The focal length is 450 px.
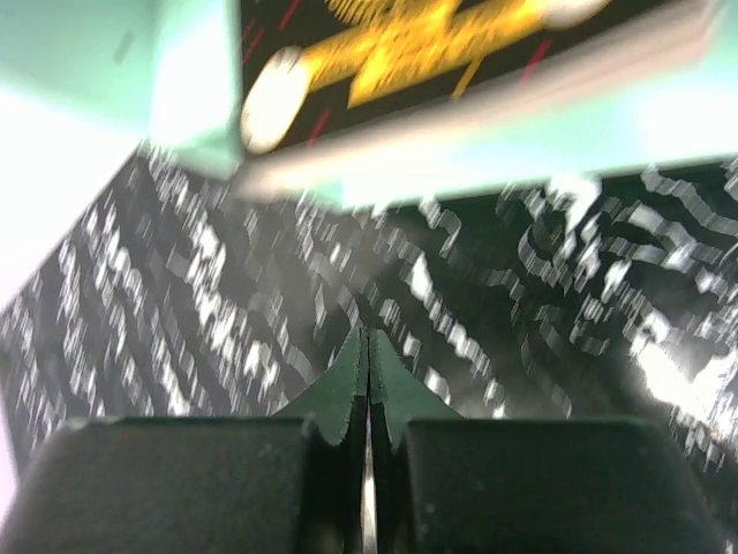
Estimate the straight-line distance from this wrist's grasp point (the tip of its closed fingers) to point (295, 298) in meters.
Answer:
0.276

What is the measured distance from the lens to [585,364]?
0.293 meters

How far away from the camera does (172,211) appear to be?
512 millimetres

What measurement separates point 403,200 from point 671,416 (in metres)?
0.234

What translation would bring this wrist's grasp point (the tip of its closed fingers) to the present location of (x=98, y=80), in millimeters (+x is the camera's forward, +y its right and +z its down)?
(55, -124, -111)

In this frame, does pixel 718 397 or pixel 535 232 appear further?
pixel 535 232

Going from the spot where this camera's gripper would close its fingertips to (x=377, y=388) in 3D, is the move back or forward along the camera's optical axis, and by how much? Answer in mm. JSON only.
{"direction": "back", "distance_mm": 55}

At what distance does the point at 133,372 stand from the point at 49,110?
0.418 m

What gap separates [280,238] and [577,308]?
0.869 feet

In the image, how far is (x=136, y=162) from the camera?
55.4 cm

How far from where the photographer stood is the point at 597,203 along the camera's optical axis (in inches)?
11.55

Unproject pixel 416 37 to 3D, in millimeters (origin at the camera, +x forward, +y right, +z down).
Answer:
(124, 12, -68)

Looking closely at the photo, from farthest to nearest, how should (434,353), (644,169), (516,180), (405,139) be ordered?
(434,353) → (516,180) → (644,169) → (405,139)

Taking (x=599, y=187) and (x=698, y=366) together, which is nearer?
(x=698, y=366)

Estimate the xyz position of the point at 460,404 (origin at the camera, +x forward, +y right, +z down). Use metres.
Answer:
(0.333, 0.064, 0.090)

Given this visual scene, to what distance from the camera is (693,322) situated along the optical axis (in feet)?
0.869

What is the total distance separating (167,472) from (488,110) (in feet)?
0.348

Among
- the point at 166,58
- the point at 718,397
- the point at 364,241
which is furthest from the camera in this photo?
the point at 364,241

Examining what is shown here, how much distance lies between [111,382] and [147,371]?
75 millimetres

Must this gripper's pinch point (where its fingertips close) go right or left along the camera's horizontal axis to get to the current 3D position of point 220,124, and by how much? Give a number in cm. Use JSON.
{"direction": "left", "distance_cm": 6.9}

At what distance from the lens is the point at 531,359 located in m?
0.310

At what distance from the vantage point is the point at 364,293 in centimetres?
37.9

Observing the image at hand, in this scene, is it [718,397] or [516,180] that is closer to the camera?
[718,397]

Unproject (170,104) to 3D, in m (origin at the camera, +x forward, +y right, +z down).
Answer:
(0.220, -0.100, -0.087)

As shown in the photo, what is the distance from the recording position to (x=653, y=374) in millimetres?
274

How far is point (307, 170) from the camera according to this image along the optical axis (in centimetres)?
13.4

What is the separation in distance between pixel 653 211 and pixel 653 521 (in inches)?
11.75
